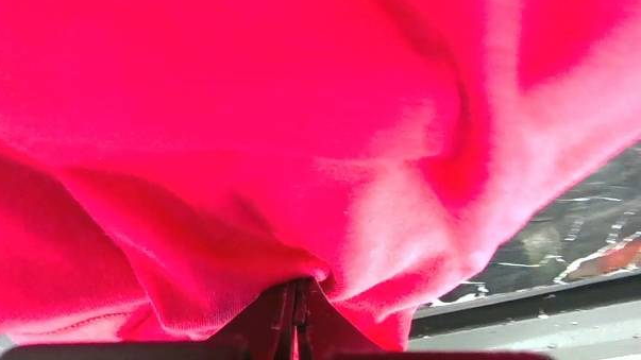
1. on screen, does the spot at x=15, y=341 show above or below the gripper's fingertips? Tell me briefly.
The spot at x=15, y=341 appears below the gripper's fingertips in the camera image.
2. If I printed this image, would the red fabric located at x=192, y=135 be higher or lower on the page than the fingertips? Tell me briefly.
In the image, the red fabric located at x=192, y=135 appears higher than the fingertips.
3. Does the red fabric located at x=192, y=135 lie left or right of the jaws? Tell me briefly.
Pretty sure it's left.
